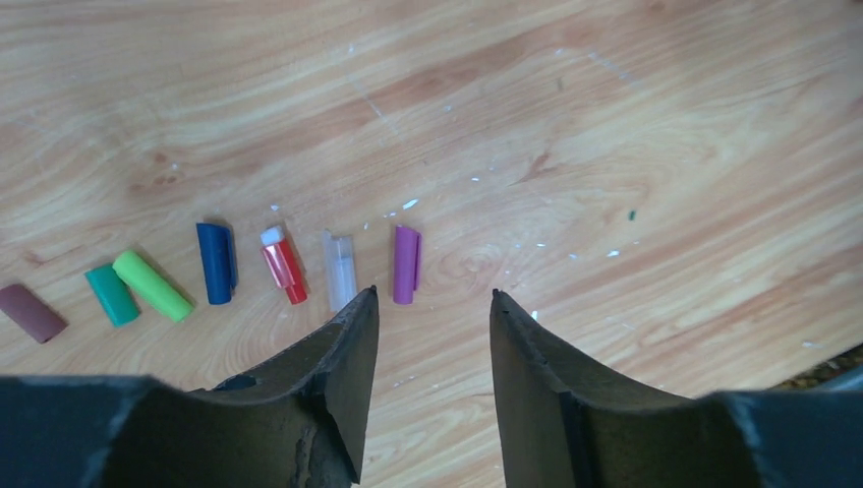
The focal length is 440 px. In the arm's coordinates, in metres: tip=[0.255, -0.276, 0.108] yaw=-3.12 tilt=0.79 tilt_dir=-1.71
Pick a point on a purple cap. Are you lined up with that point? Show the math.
Purple cap: pixel (408, 238)
Going straight down, the gripper lands at: (410, 263)
Offset right in the image ≈ -0.002 m
Offset up in the image ≈ 0.013 m
Image right, in the arm's axes = (cos(yaw), sin(yaw)) = (cos(-3.12), sin(-3.12)) = (-1.000, -0.022)
Image up, in the arm's axes = (-sin(yaw), cos(yaw)) = (0.022, -1.000)
Move = offset right · image right + offset up · image up = -0.002 · (-1.000, -0.022) + 0.013 · (0.022, -1.000) = (0.002, -0.013) m
Target = tip + move = (0.255, -0.276) + (0.002, -0.013) = (0.257, -0.289) m
Length of the move = √(0.002² + (-0.013)²) = 0.013 m
Lined up (within 0.02 m)? 0.013 < 0.02, so yes
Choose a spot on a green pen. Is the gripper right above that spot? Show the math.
Green pen: pixel (135, 273)
Going straight down, the gripper lands at: (410, 263)
Offset right in the image ≈ -0.134 m
Offset up in the image ≈ -0.003 m
Image right, in the arm's axes = (cos(yaw), sin(yaw)) = (cos(-3.12), sin(-3.12)) = (-1.000, -0.022)
Image up, in the arm's axes = (-sin(yaw), cos(yaw)) = (0.022, -1.000)
Move = offset right · image right + offset up · image up = -0.134 · (-1.000, -0.022) + (-0.003) · (0.022, -1.000) = (0.134, 0.006) m
Target = tip + move = (0.255, -0.276) + (0.134, 0.006) = (0.389, -0.270) m
Length of the move = √(0.134² + 0.006²) = 0.134 m
Lined up (within 0.02 m)? 0.134 ≥ 0.02, so no
